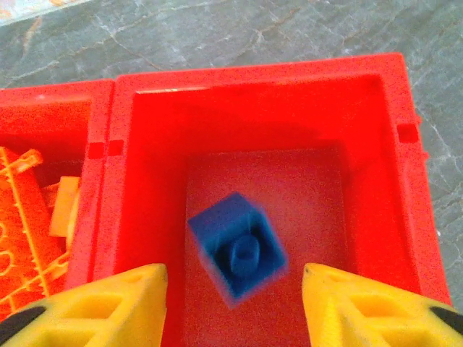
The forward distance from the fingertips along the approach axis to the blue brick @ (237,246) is 1 in.
